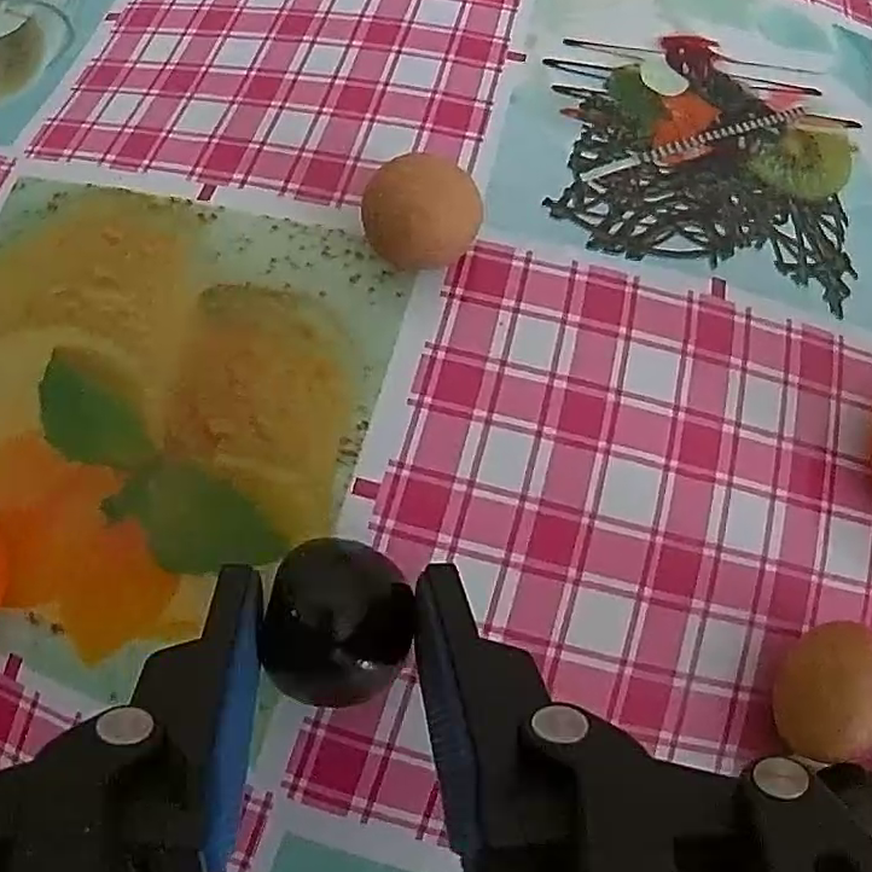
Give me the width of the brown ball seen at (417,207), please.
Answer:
2.6 cm.
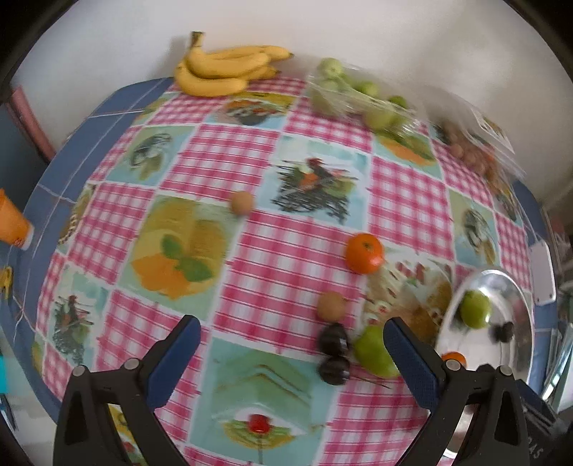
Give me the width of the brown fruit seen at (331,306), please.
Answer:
2.4 cm.
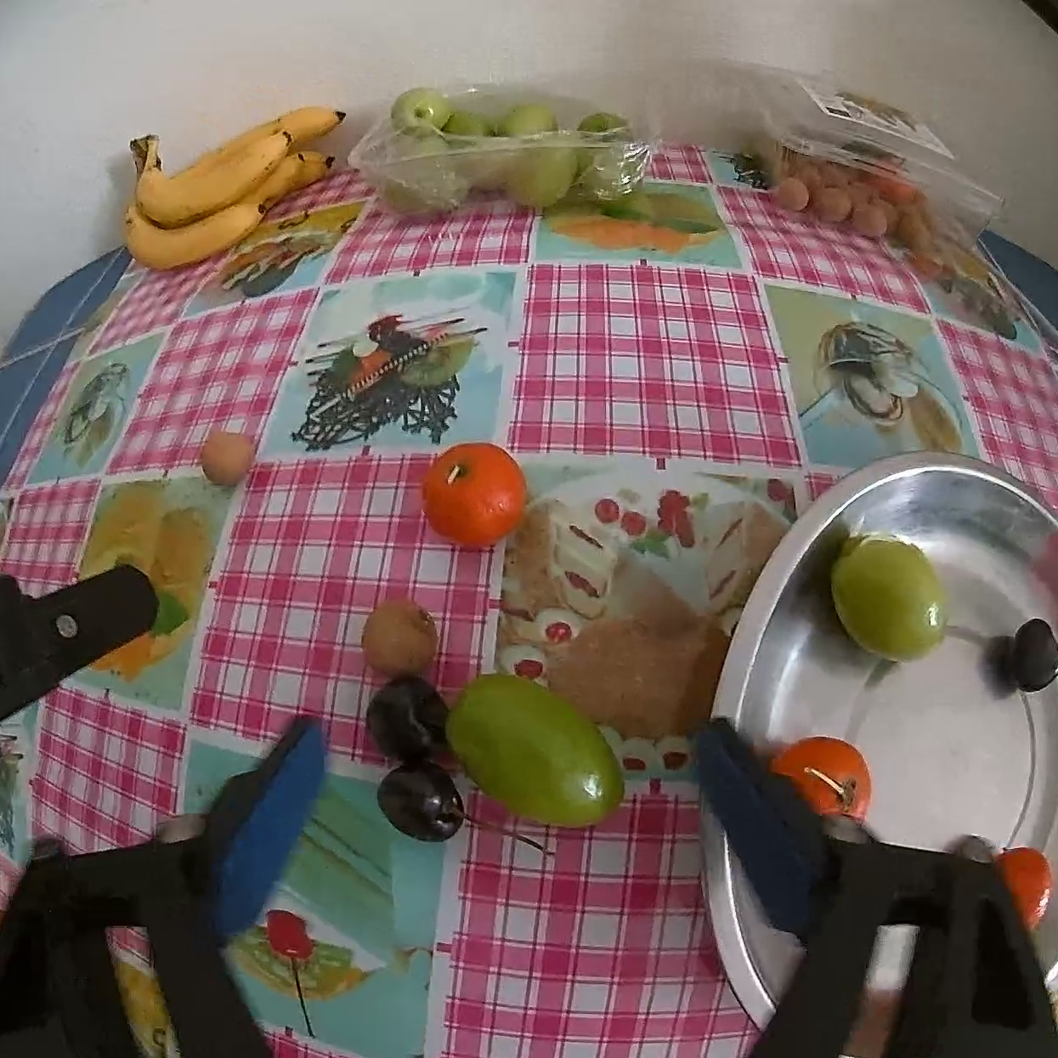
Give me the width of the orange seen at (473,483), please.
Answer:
3.6 cm.
